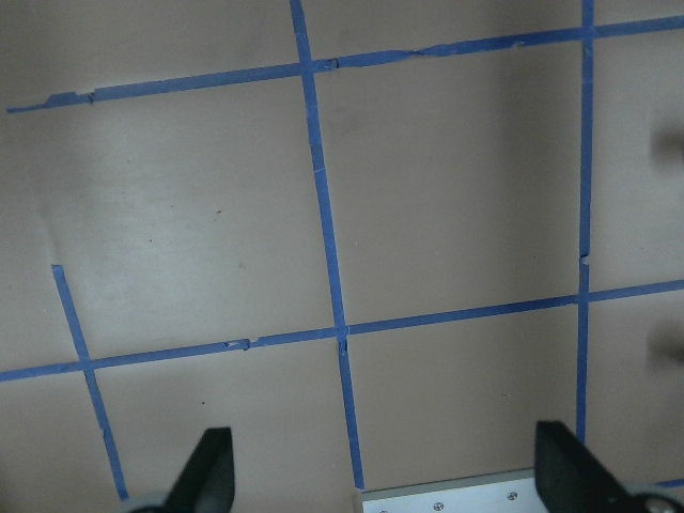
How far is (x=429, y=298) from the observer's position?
47.7 cm

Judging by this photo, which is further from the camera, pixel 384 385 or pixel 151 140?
pixel 384 385

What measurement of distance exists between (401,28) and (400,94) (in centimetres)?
5.2

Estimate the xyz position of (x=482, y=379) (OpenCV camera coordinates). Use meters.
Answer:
(0.141, 0.126, 0.506)

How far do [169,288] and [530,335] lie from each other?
352 millimetres

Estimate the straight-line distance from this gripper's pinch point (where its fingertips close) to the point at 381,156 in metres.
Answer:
0.313

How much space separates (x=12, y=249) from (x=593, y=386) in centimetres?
57.7

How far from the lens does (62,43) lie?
398 mm

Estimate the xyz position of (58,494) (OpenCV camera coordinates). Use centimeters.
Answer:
(-30.0, 24.9, 51.7)

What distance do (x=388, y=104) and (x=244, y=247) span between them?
180mm

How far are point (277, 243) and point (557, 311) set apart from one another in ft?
0.920

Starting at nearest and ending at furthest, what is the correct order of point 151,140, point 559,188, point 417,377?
point 151,140, point 559,188, point 417,377

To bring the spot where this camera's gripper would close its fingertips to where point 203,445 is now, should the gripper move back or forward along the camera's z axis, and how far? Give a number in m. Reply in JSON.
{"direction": "back", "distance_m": 0.028}

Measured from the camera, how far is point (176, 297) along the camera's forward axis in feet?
1.520

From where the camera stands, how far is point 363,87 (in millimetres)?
420

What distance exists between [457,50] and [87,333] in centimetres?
42.1

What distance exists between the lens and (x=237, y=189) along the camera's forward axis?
1.438 feet

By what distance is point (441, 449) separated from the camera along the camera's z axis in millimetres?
527

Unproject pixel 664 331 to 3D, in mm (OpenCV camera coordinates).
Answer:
(323, 76, 501)

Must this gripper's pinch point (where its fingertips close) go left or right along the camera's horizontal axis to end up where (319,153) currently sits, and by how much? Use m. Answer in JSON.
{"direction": "left", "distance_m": 0.034}

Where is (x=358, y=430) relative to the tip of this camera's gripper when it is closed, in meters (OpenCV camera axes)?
(0.003, 0.122, 0.354)

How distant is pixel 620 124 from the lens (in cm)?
43.9

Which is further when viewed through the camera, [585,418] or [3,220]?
[585,418]

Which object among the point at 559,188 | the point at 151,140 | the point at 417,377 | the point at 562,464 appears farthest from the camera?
the point at 417,377

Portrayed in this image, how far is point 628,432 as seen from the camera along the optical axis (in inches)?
20.99

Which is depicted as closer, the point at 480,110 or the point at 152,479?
the point at 480,110

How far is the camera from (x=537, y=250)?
0.469 meters
